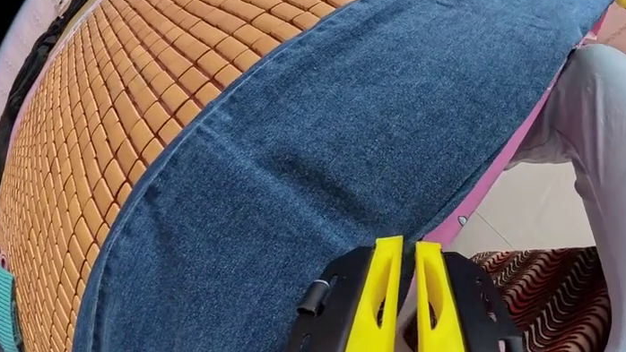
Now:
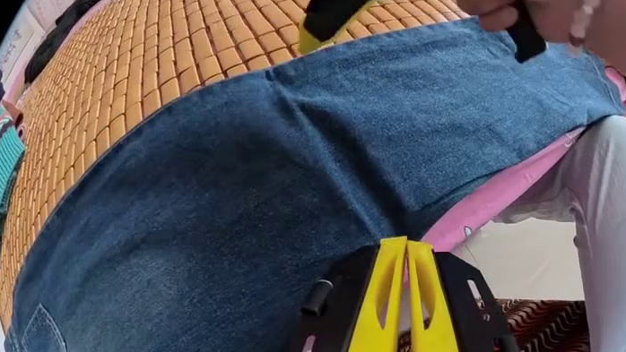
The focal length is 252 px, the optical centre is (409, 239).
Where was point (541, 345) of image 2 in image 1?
[560, 302]
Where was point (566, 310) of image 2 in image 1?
[579, 259]
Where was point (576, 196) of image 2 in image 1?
[570, 142]
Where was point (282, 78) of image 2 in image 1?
[219, 127]
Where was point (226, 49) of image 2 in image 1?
[150, 107]
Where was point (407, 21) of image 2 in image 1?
[336, 0]
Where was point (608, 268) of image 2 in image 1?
[619, 222]
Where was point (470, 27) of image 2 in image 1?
out of view
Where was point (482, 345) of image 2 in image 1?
on the gripper
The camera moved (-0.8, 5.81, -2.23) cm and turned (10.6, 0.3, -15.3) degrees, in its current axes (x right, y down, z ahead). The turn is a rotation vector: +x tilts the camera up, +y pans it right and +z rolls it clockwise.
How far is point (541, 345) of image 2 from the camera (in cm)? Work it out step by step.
Match in image 1: (560, 302)
Lens distortion: too large to triangulate
Estimated depth ≈ 34.8 cm
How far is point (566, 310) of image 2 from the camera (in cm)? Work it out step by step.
Match in image 1: (579, 259)
Lens distortion: too large to triangulate
Estimated depth ≈ 39.2 cm
